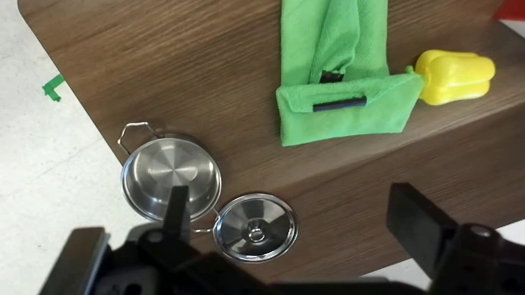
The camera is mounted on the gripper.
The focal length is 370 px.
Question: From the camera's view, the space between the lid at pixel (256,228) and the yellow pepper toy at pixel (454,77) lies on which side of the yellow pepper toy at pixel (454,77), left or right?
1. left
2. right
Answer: 1

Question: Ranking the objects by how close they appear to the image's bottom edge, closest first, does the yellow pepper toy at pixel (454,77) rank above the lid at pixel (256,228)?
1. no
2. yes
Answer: 1

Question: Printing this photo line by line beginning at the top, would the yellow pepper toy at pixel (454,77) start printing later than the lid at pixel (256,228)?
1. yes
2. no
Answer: 2

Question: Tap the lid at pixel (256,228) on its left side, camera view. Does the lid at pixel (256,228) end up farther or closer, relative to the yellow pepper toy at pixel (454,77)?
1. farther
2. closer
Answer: 2

